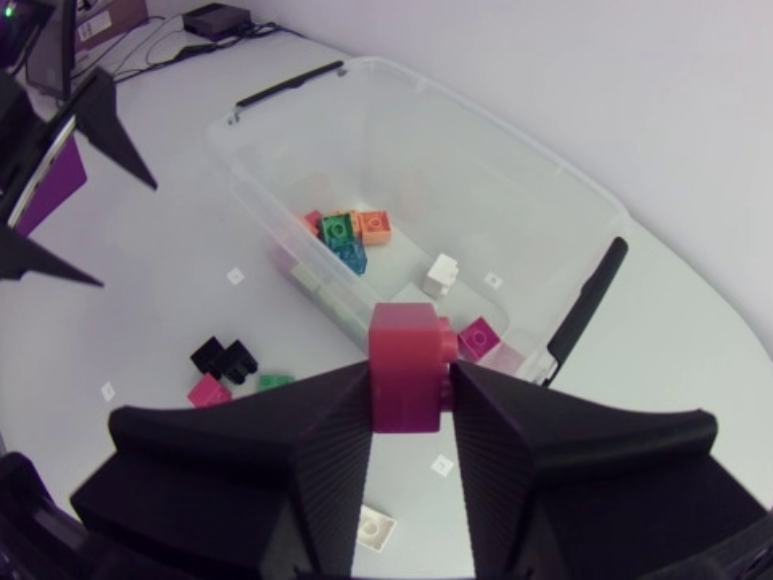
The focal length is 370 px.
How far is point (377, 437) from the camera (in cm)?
29.6
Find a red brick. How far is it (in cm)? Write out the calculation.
Location: (406, 369)
Edge pixels: (367, 368), (448, 368)
Apparent span = 448 - 367 = 81 px
Actual span ≈ 2.2 cm
Depth = focal length * actual span / apparent span = 370 * 2.2 / 81 = 10.0 cm
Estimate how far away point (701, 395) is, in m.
0.35
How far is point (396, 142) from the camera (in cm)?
34.3
